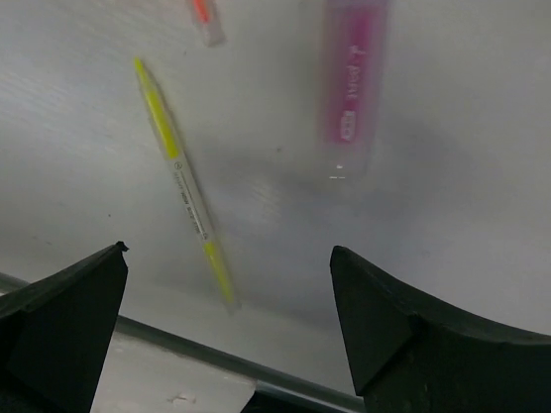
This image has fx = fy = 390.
With respect to the gripper tips, the lateral displacement of the yellow pen at (165, 131) is 3.0 cm to the left.
From the end effector fingertips to the orange marker at (201, 12) it is 9.8 cm.
The remaining forward travel before the fingers are even with the yellow pen at (165, 131) is 5.9 cm.
